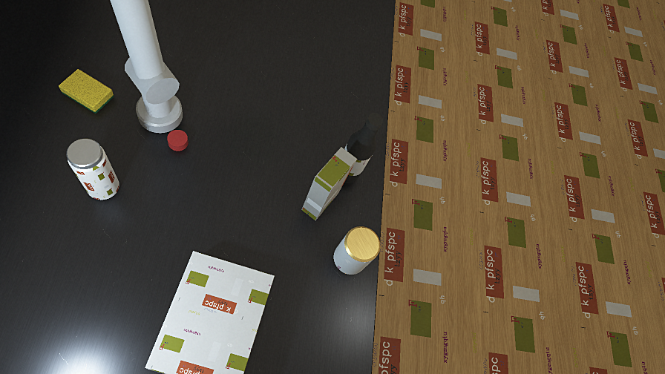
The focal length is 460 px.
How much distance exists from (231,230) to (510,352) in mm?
1182

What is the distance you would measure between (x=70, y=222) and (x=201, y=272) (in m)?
0.293

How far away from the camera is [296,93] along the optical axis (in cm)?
116.3

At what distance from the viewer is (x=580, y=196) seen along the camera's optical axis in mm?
1998

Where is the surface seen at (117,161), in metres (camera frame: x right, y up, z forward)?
(-0.463, 0.055, 0.991)

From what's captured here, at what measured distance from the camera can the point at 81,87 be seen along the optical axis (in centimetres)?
101.6

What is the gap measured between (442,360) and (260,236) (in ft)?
3.050

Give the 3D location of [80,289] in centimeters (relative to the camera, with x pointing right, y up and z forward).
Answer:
(-47.8, -19.3, 87.2)

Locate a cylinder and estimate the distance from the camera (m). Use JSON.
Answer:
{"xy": [177, 140], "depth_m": 1.019}

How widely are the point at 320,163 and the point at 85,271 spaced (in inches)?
21.29

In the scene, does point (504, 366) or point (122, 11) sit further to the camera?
point (504, 366)

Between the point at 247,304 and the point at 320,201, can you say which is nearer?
the point at 247,304

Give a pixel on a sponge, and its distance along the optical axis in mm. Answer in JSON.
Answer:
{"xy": [86, 90], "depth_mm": 1014}

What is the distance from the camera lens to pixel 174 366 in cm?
79.7

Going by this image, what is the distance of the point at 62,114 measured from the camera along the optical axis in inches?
39.72

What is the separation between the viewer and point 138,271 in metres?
0.907

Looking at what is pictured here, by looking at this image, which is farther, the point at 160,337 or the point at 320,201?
the point at 320,201

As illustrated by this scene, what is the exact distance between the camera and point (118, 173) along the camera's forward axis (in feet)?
3.217

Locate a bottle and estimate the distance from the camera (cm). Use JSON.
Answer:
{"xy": [363, 145], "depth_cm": 94.7}

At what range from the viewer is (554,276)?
1.804 m

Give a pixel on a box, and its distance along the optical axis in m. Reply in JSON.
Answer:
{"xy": [328, 182], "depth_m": 0.879}
